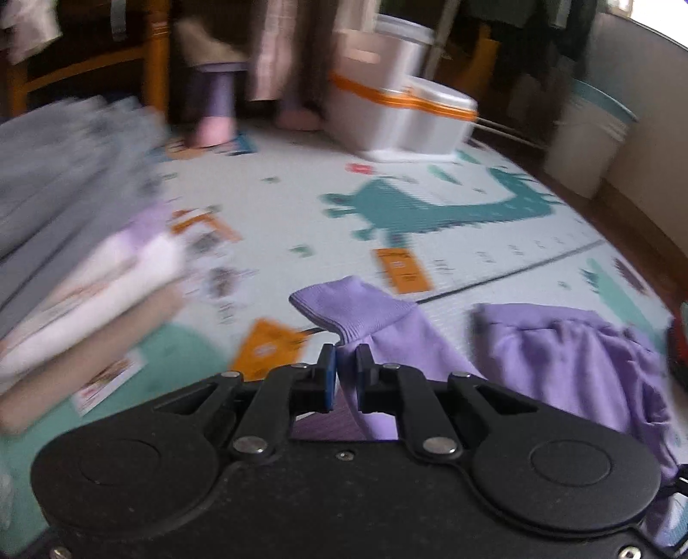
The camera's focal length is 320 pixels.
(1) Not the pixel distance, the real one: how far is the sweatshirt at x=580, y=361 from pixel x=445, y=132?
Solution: 63cm
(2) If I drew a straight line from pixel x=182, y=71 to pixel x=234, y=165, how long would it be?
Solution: 33cm
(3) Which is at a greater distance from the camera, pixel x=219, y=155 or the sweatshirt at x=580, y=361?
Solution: Pixel x=219, y=155
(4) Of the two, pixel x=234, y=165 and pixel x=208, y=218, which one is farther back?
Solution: Pixel x=234, y=165
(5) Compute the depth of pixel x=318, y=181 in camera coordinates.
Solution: 59cm
